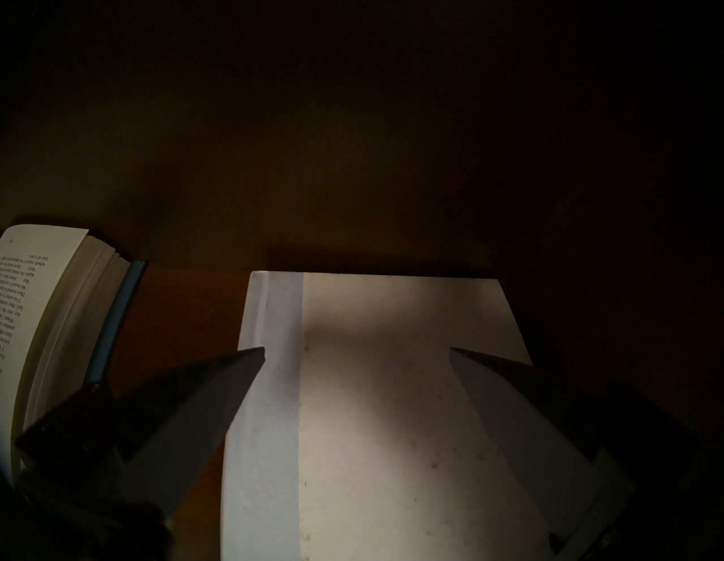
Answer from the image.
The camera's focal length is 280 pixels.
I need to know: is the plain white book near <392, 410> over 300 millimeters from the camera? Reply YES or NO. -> NO
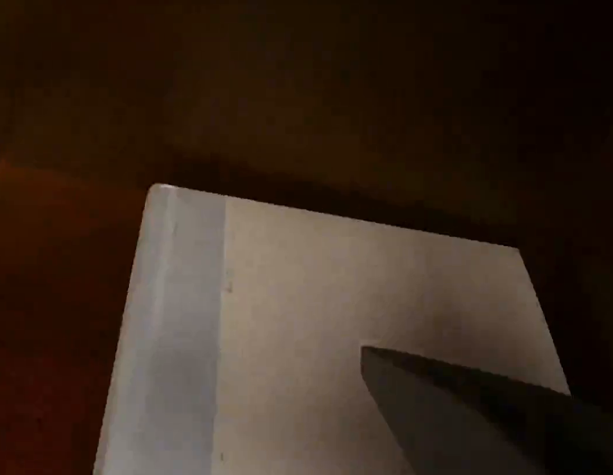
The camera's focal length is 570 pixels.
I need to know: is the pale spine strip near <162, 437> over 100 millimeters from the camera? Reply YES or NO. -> YES
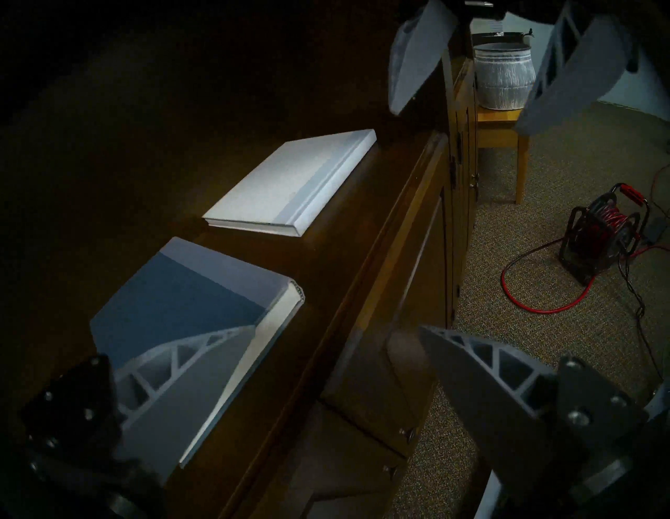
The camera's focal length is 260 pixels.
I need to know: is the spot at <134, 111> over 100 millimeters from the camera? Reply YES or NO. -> YES
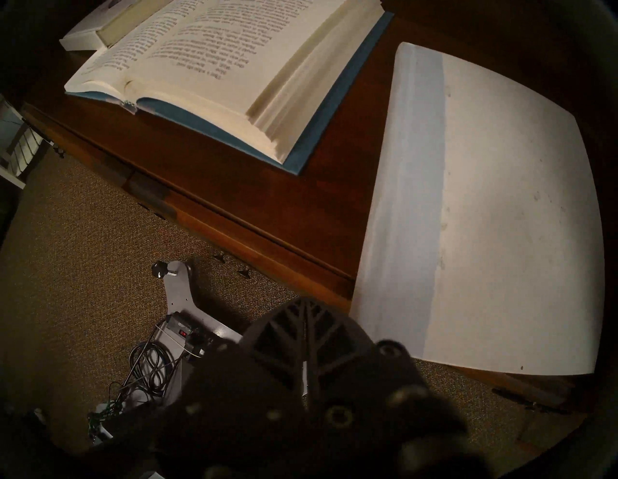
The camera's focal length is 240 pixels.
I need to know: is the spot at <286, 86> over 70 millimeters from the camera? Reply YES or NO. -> YES
